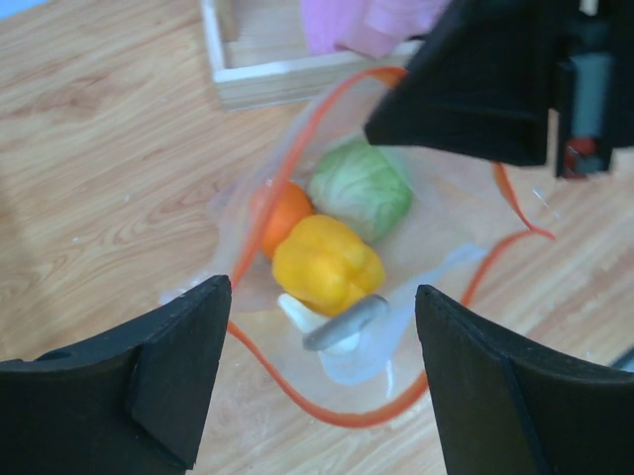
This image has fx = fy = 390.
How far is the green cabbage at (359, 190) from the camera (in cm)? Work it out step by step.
Real size ≈ 8.9 cm
Endpoints: (324, 155), (395, 226)
Apparent size = √((395 - 324)² + (226 - 155)²) = 100 px
Depth = focal length × real size / apparent size = 390 × 8.9 / 100 = 34.7 cm
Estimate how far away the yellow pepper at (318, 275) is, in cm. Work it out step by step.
Real size ≈ 6.3 cm
Endpoints: (297, 298), (356, 236)
Apparent size = √((356 - 297)² + (298 - 236)²) = 86 px
Depth = focal length × real size / apparent size = 390 × 6.3 / 86 = 28.6 cm
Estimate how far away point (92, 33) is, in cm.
46.4
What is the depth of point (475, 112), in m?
0.141
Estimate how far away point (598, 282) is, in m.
0.402
